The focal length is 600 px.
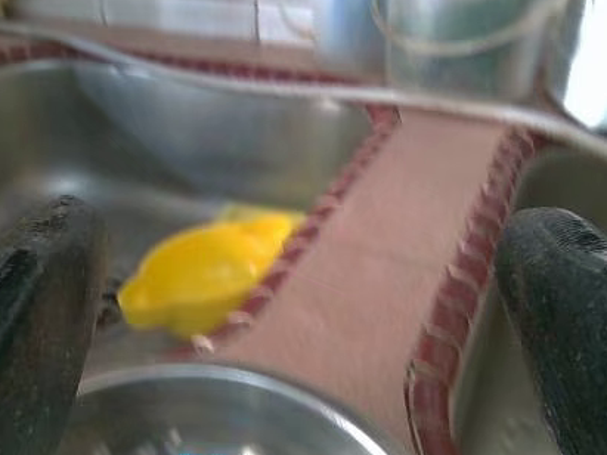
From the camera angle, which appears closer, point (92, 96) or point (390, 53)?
point (390, 53)

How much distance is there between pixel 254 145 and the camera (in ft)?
1.675

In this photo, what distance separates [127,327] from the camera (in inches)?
18.40

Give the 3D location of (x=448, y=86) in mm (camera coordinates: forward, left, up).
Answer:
(394, -94, 92)

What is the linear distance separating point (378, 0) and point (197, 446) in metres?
0.335

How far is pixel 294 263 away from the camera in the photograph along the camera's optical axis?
0.281 metres

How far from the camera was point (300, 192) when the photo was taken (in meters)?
0.514

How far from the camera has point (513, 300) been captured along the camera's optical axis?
0.319 ft

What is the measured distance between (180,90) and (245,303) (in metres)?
0.306

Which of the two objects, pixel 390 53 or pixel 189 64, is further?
pixel 189 64

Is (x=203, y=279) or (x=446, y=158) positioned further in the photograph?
(x=203, y=279)

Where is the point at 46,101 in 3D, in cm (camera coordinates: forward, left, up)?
(56.8, 25.7, 12.6)

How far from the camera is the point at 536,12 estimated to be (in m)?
0.368

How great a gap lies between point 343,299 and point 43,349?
19.4 cm

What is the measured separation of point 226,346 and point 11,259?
0.170m

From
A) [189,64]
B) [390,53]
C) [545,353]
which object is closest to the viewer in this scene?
[545,353]

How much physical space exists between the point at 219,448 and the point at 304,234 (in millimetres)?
137

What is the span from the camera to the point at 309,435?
0.179m

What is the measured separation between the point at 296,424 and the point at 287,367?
4.8 cm

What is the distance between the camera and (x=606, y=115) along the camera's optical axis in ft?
1.248

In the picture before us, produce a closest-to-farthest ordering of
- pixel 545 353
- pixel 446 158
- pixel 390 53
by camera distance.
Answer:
1. pixel 545 353
2. pixel 446 158
3. pixel 390 53

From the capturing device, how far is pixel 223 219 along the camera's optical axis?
1.780 ft

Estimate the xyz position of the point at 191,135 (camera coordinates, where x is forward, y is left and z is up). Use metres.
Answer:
(0.535, 0.103, 0.085)
